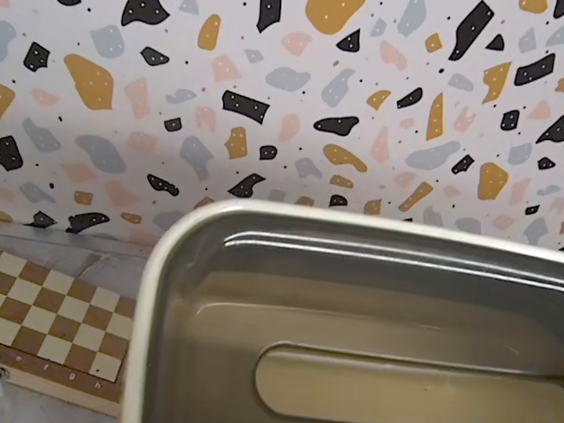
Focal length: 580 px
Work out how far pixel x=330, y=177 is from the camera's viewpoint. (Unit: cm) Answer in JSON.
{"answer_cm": 73.3}

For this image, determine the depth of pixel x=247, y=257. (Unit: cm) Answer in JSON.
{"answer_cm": 19.8}

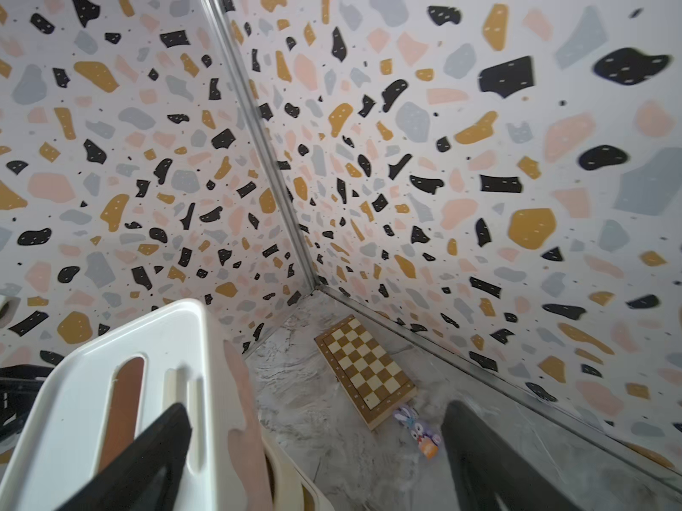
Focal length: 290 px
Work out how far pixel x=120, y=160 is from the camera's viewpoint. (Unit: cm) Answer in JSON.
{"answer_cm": 53.4}

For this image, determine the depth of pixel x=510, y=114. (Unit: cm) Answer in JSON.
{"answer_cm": 36.1}

